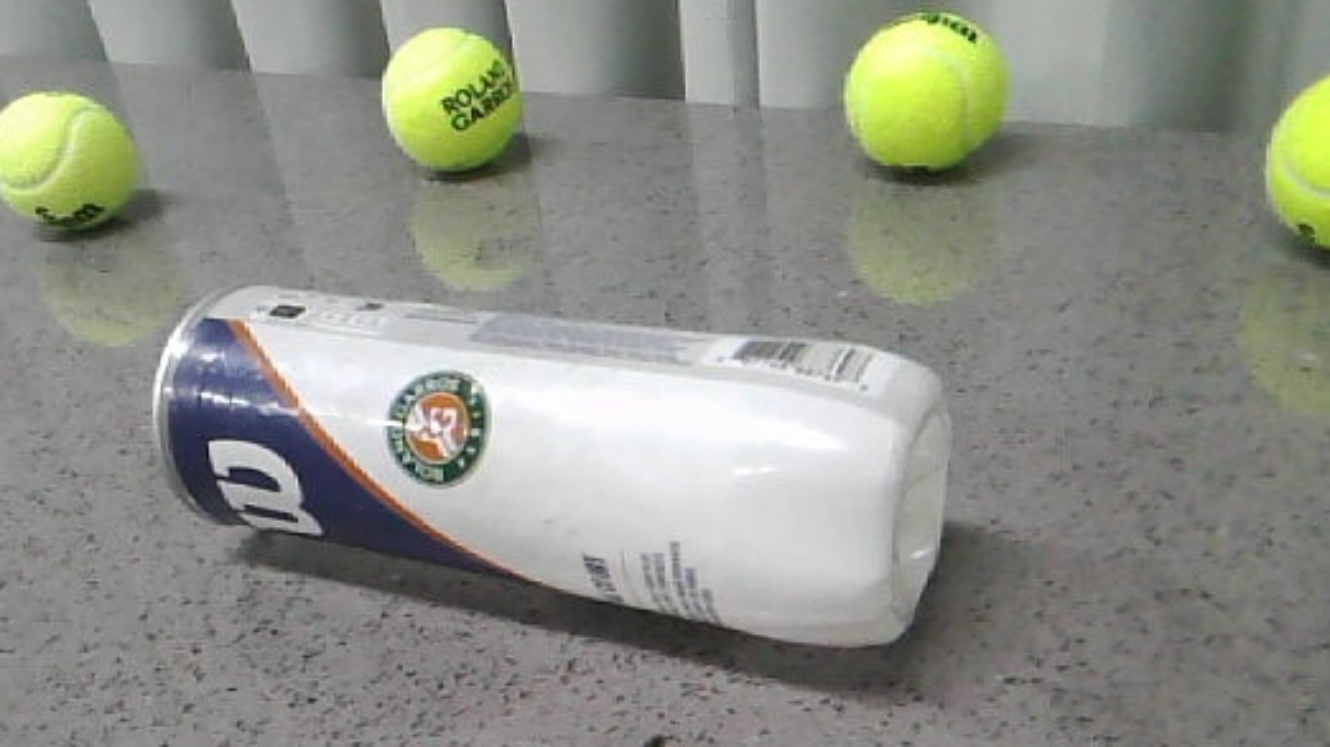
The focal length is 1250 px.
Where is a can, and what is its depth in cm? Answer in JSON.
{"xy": [729, 480], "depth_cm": 28.3}
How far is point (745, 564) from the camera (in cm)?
28.5
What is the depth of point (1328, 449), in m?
0.363
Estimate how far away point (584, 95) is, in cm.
71.7
